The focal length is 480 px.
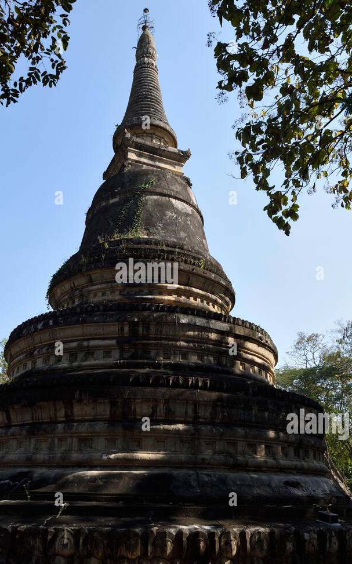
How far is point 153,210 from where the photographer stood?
1563 cm

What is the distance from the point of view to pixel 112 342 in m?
10.7

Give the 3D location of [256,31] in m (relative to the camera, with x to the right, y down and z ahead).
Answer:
(1.08, -3.39, 6.71)

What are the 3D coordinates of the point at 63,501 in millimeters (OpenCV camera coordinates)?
(-1719, 3350, 7099)

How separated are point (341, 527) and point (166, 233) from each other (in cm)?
1000

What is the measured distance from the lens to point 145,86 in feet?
73.9

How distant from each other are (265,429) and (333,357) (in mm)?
24222

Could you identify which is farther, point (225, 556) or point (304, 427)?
point (304, 427)

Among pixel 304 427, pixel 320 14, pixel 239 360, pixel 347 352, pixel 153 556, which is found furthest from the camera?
pixel 347 352

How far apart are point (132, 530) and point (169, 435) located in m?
2.61

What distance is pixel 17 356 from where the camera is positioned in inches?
488

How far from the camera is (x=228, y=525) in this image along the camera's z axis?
6.45 m

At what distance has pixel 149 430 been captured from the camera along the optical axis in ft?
27.2

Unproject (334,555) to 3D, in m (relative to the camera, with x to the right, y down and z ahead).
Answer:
(2.26, 3.91, 6.85)

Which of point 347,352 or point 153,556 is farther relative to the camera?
point 347,352

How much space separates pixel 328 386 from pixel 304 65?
91.2ft

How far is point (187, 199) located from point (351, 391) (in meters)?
19.2

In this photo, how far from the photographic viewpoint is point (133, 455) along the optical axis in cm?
803

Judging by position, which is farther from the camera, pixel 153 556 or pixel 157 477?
pixel 157 477

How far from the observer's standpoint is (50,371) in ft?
36.1

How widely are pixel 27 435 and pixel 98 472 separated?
1.83m

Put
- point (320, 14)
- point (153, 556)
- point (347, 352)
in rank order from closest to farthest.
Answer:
point (153, 556), point (320, 14), point (347, 352)

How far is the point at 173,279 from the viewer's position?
1341 centimetres
